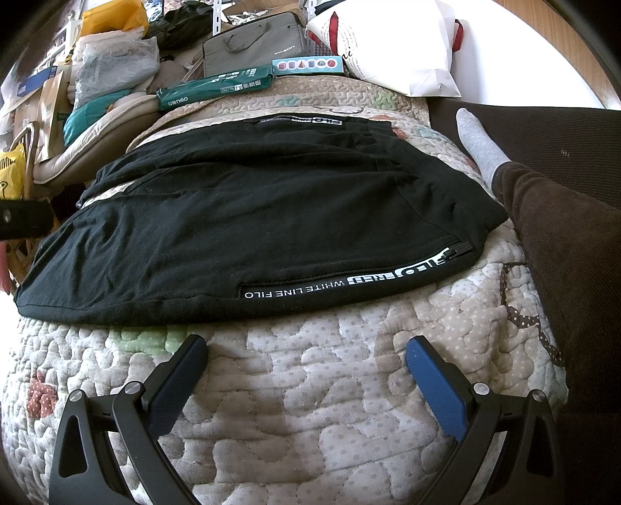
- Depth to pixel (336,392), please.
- 3.6 in
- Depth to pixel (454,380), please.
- 2.7 in
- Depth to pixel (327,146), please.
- 9.1 in
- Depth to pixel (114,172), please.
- 10.3 in
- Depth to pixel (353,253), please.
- 5.8 in
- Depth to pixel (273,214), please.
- 6.7 in
